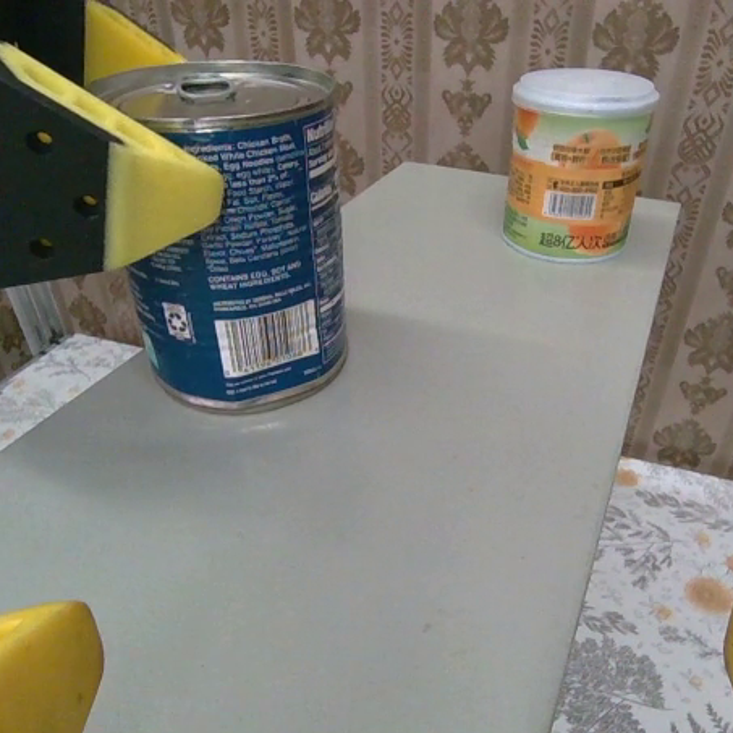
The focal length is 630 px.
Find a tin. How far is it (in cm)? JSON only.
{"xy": [241, 300], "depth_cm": 21.9}
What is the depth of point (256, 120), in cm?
18.8
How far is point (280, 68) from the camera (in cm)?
23.4
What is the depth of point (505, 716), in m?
0.15
